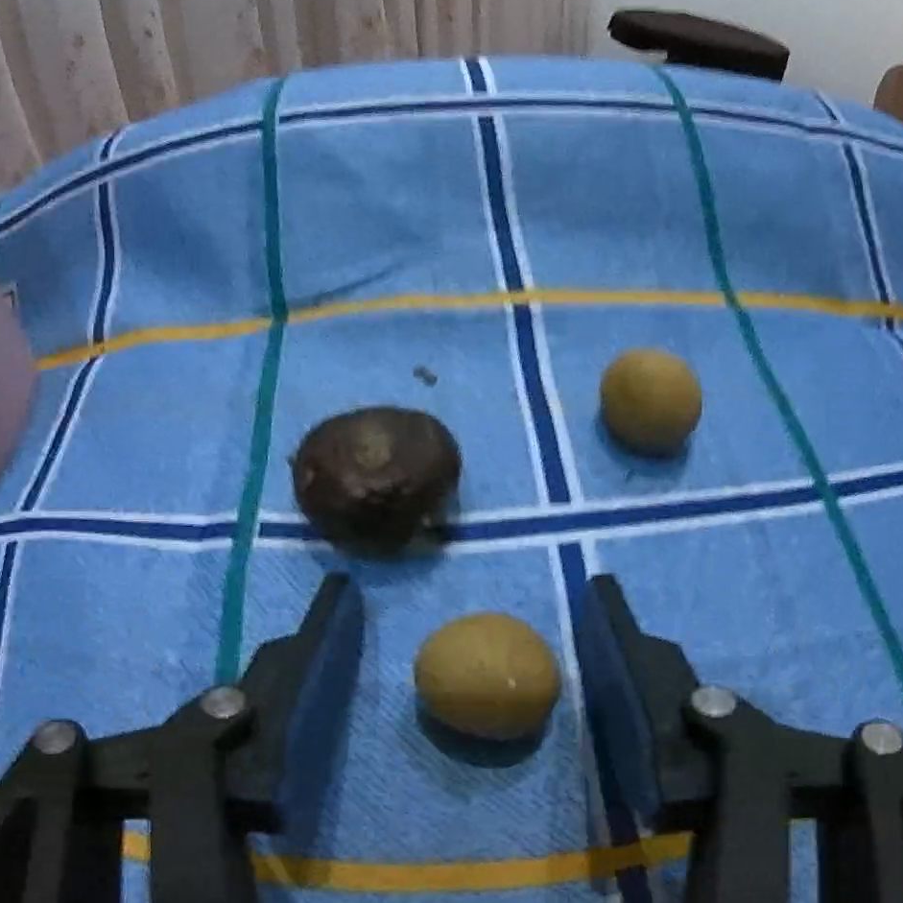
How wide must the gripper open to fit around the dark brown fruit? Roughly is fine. 4 cm.
